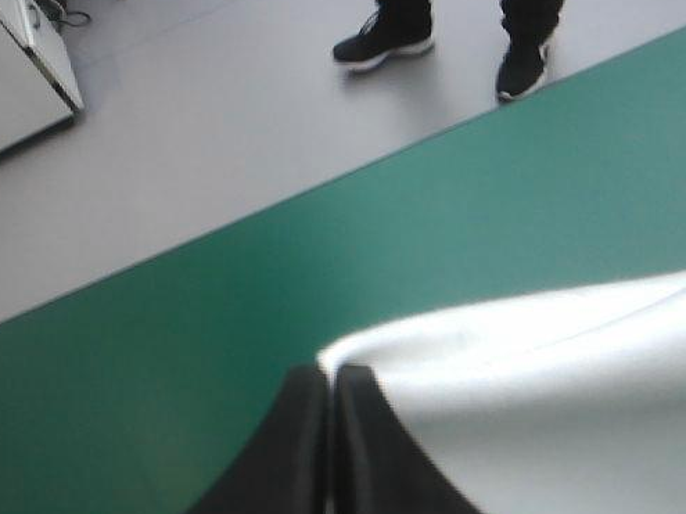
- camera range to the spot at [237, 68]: 1.90 m
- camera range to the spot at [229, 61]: 1.93 m
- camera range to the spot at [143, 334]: 0.61 m
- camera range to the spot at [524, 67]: 1.56 m
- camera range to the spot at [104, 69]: 2.05 m
